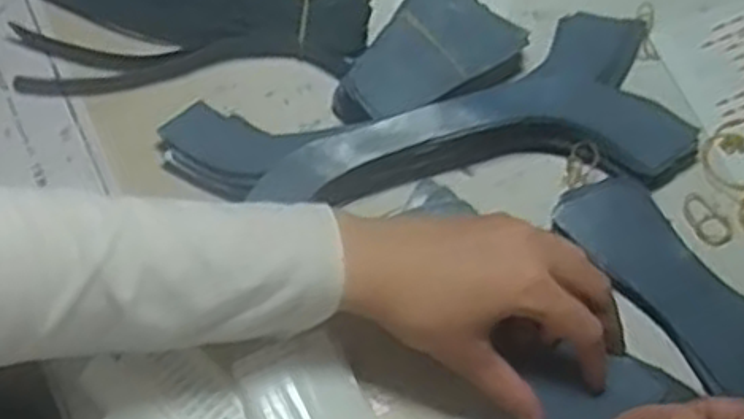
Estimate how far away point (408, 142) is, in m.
0.49
